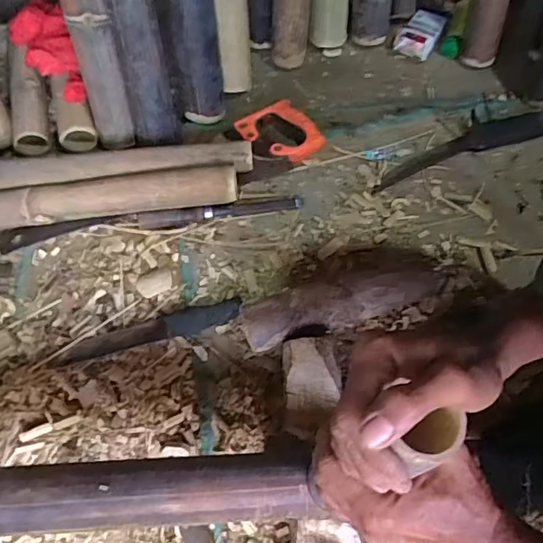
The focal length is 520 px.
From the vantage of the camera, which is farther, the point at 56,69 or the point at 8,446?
the point at 56,69

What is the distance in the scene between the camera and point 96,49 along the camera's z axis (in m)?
0.74

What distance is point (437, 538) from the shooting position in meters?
0.36

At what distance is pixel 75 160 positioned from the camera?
77.8 centimetres

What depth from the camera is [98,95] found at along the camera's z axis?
797 mm

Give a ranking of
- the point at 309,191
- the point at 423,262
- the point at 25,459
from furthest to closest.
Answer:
the point at 309,191 > the point at 423,262 > the point at 25,459

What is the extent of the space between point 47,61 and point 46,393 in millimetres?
521

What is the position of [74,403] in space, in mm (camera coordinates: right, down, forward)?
(-250, 168, 677)

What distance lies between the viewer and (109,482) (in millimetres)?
508

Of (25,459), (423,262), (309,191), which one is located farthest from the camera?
(309,191)

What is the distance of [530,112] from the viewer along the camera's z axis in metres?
0.79

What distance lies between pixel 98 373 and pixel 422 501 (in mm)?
473

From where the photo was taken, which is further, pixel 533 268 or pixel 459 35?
pixel 459 35

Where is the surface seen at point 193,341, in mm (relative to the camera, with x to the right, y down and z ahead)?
(-104, 95, 706)

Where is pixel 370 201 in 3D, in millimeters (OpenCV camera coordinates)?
(148, -105, 774)

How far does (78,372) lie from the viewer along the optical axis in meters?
0.69

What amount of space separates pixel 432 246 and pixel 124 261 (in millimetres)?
445

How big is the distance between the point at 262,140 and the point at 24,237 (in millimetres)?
386

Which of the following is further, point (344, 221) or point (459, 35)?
point (459, 35)

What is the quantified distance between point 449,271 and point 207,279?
339mm

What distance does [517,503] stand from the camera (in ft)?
1.60

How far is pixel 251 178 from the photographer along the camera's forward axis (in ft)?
2.65

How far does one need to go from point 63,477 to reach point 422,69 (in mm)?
797
